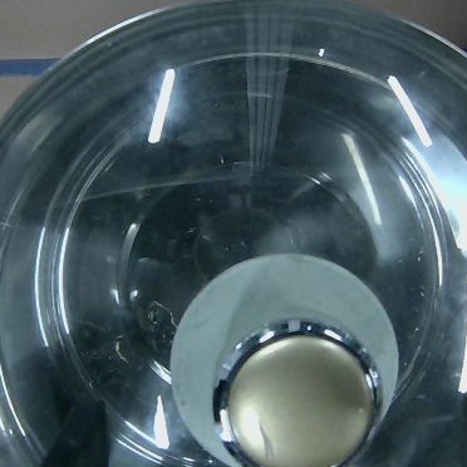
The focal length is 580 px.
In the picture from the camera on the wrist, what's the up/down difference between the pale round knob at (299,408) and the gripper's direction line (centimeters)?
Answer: up 0.8
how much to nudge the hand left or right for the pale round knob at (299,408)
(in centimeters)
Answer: right 0.4
